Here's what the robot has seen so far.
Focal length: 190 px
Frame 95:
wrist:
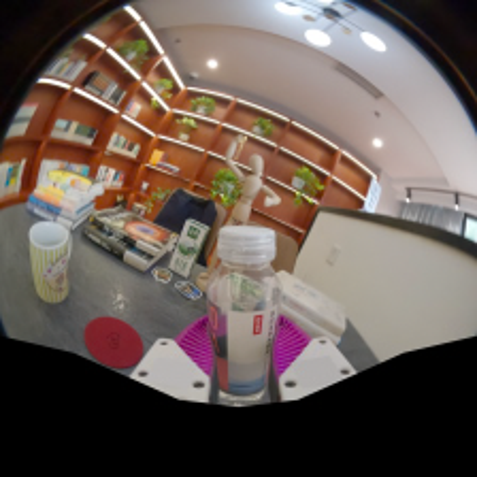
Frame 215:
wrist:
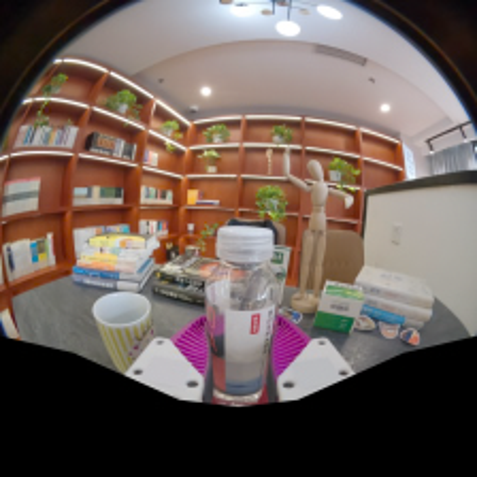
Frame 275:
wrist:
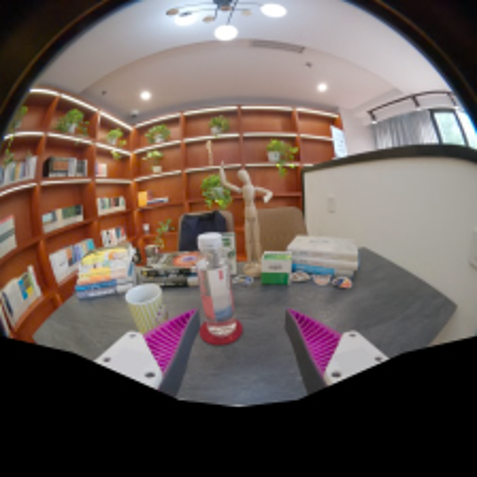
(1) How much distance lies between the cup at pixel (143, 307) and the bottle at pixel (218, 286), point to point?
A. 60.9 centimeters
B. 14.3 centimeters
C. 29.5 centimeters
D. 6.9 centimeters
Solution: B.
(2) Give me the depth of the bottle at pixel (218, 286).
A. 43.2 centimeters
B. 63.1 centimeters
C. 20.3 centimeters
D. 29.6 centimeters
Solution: D.
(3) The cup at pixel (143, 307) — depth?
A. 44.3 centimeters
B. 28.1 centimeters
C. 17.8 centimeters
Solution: B.
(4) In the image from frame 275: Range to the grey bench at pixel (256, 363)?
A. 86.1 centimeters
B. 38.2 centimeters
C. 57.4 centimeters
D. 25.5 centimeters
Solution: D.
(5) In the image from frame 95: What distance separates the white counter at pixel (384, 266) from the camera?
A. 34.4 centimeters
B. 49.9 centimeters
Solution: B.
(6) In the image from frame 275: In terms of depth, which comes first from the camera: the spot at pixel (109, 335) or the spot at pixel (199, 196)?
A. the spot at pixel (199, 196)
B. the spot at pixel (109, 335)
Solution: B.
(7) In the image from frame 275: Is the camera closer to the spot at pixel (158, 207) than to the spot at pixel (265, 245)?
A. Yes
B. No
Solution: B.
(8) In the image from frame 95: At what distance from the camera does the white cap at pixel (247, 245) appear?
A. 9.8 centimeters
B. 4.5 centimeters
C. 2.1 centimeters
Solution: A.
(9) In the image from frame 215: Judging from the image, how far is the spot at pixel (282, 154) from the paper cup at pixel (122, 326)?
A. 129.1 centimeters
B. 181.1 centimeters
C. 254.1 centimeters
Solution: C.
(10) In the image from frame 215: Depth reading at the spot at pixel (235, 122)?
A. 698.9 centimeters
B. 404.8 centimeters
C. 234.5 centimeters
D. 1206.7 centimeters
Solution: C.
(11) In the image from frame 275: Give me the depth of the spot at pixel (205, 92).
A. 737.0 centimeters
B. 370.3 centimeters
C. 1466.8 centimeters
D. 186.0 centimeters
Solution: D.
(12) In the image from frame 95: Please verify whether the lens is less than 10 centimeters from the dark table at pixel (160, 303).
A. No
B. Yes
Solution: A.
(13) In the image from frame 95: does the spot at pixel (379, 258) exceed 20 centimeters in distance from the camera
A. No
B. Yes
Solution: B.
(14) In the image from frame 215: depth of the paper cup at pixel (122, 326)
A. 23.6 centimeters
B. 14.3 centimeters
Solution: B.
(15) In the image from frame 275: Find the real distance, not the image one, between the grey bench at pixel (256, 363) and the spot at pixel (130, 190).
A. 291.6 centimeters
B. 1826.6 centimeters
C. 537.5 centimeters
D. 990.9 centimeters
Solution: A.
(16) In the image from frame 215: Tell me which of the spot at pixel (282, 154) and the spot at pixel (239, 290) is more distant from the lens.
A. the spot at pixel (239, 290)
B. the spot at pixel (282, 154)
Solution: B.
